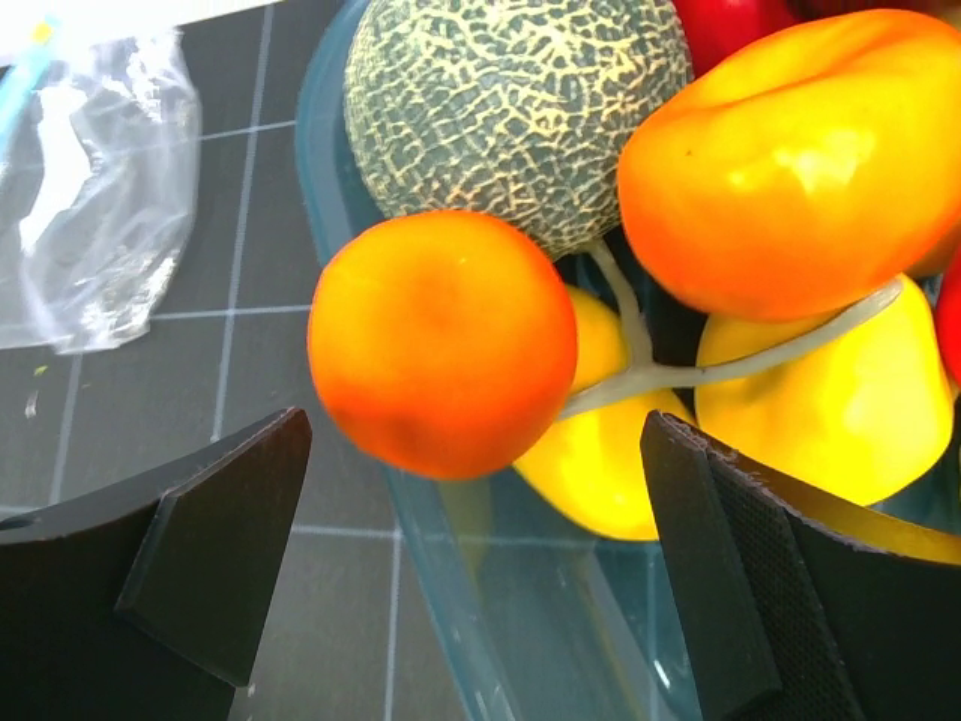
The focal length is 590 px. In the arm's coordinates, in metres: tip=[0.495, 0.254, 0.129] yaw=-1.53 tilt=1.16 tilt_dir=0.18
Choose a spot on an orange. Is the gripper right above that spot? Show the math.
Orange: at (442, 331)
Spot straight below the gripper: (471, 430)
Offset right in the picture: about -0.003 m
Offset up in the picture: about 0.022 m
Picture right, in the arm's axes = (cos(yaw), sin(yaw)) = (cos(-1.53), sin(-1.53)) = (0.041, -0.999)
Picture up, in the arm's axes = (-sin(yaw), cos(yaw)) = (0.999, 0.041)
Move = offset right * picture right + offset up * picture up = -0.003 * (0.041, -0.999) + 0.022 * (0.999, 0.041) = (0.022, 0.004) m
Goal = tip + move = (0.495, 0.254) + (0.022, 0.004) = (0.517, 0.258) m
Length of the move = sqrt(0.022^2 + 0.004^2) = 0.022 m
Lined up (within 0.02 m)? 0.022 >= 0.02, so no
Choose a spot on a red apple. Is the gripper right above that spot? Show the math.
Red apple: at (718, 26)
Spot straight below the gripper: (471, 430)
Offset right in the picture: about 0.073 m
Offset up in the picture: about 0.131 m
Picture right, in the arm's axes = (cos(yaw), sin(yaw)) = (cos(-1.53), sin(-1.53)) = (0.041, -0.999)
Picture up, in the arm's axes = (-sin(yaw), cos(yaw)) = (0.999, 0.041)
Move = offset right * picture right + offset up * picture up = 0.073 * (0.041, -0.999) + 0.131 * (0.999, 0.041) = (0.134, -0.068) m
Goal = tip + move = (0.495, 0.254) + (0.134, -0.068) = (0.629, 0.186) m
Length of the move = sqrt(0.134^2 + (-0.068)^2) = 0.150 m
Lined up (within 0.02 m)? 0.150 >= 0.02, so no
